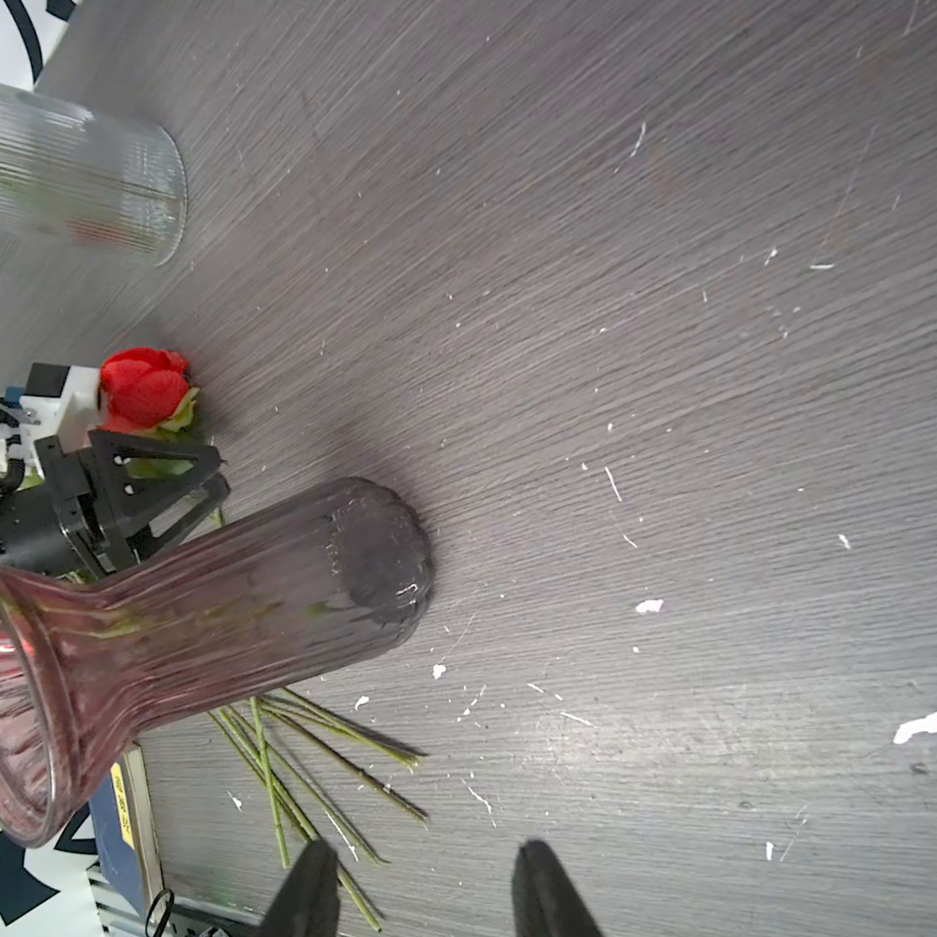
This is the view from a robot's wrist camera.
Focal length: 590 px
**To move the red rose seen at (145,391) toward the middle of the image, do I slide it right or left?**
right

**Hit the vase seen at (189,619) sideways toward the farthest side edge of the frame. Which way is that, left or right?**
right

